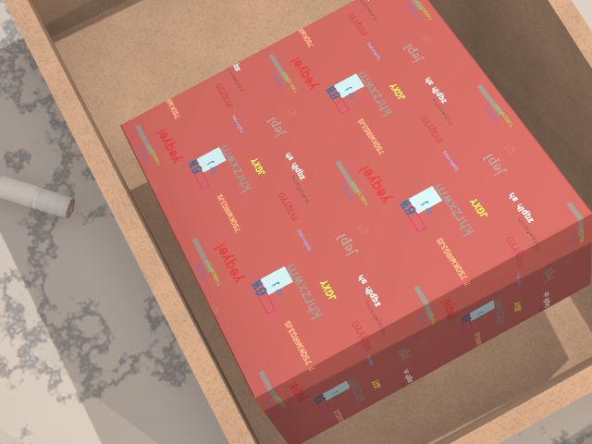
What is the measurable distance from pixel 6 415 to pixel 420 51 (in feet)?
1.115

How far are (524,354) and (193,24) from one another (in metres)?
0.312

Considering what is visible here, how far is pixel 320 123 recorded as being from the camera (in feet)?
1.986

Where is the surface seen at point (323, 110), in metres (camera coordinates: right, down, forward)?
(0.015, -0.063, 0.609)

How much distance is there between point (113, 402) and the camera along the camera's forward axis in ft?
2.231

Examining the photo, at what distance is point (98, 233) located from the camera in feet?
2.318

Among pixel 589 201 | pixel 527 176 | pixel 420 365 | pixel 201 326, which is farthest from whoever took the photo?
pixel 201 326

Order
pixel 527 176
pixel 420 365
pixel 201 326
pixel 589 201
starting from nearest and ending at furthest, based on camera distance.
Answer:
pixel 527 176
pixel 420 365
pixel 589 201
pixel 201 326

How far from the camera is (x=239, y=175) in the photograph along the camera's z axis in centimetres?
60.1

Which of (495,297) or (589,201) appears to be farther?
(589,201)

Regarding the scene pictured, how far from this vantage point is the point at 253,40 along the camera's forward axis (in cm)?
73.6

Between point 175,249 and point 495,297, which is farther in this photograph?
point 175,249

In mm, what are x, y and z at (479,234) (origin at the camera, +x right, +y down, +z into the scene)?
(94, 6, 551)

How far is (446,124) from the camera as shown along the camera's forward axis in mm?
587

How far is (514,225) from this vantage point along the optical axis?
54.9 cm

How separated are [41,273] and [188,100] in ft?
0.527

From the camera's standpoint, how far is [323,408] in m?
0.583

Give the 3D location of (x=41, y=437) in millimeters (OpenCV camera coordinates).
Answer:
(-159, 135, 675)

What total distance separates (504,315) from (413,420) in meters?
0.115

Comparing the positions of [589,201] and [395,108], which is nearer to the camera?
[395,108]

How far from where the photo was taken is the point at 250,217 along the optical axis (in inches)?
23.06

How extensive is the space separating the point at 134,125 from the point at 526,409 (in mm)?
279

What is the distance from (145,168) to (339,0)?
8.28 inches
